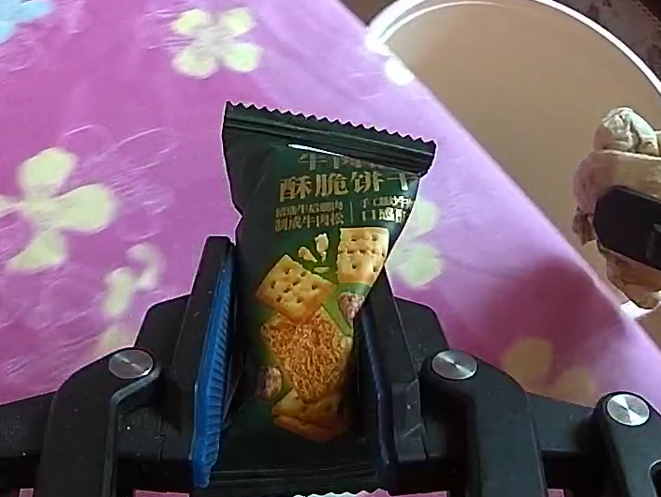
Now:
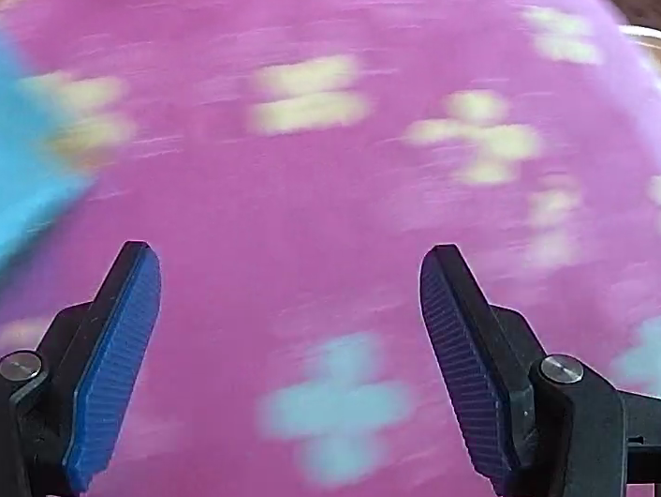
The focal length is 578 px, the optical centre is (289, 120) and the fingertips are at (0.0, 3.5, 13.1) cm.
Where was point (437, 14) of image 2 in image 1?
[28, 62]
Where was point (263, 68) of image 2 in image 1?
out of view
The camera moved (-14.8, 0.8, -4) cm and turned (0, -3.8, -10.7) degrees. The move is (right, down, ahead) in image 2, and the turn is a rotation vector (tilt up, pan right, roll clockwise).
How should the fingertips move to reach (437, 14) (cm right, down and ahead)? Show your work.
Match in image 1: (28, 62)
Lens distortion: large, but it mostly cancels out here
With the camera's turn undone = (28, 62) rotated by (0, 3.8, 10.7) degrees = (87, 21)
Shift in x = 87 − 437 = -350 px
Pixels from centre = 87 − 289 = -202 px
Depth = (focal length × move right − pixels from centre × move ahead) ÷ shift = (578 × (-14.8) − (-202) × (-4)) ÷ (-350) = (-8554.4 − 808) ÷ (-350) = -9362.4 ÷ (-350) = 26.7 cm
Right of the camera ≈ 7.1 cm
Down from the camera ≈ -5.1 cm
Offset = (right, down, depth) − fingertips = (7.1, -5.1, 26.7) − (0.0, 3.5, 13.1) = (7.1, -8.6, 13.6) cm
If I closed now, would that point be between the fingertips? no
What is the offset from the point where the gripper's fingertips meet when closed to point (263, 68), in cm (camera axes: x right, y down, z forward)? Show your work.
Match in image 1: out of view, so can't triangulate
Depth by eye ≈ 22.1 cm
Right of the camera = (x − centre x) × depth ÷ focal length = (263 − 289) × 22.1 ÷ 578 = -1.0 cm
Down from the camera = (y − centre y) × depth ÷ focal length = (68 − 120) × 22.1 ÷ 578 = -2.0 cm
Offset = (right, down, depth) − fingertips = (-1.0, -2.0, 22.1) − (0.0, 3.5, 13.1) = (-1.0, -5.5, 9.0) cm
If I closed now, would that point be between the fingertips? no
